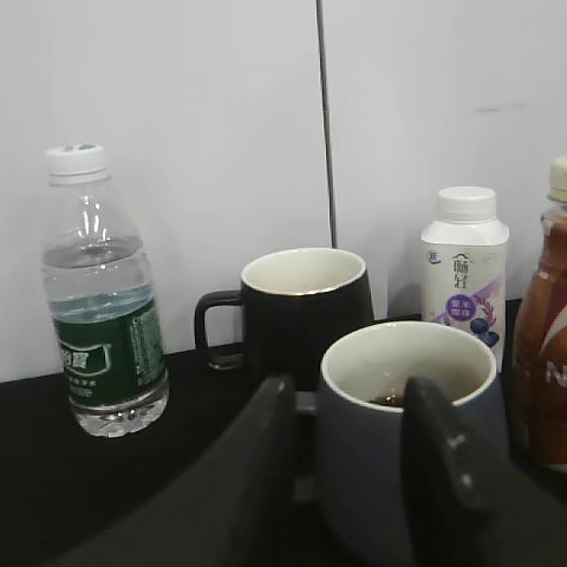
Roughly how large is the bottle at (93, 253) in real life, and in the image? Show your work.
Actual span ≈ 17.4 cm
Endpoints: (75, 145), (123, 433)
Apparent span = √((123 - 75)² + (433 - 145)²) = 292 px
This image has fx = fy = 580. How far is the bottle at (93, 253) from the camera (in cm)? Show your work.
Distance from the camera = focal length × actual span / apparent span = 580 × 17.4 / 292 = 34.6 cm
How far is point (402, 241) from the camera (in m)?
0.484
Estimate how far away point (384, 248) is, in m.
0.482
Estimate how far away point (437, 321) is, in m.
0.407
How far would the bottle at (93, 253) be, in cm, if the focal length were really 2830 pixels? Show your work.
Distance from the camera = focal length × actual span / apparent span = 2830 × 17.4 / 292 = 168.6 cm
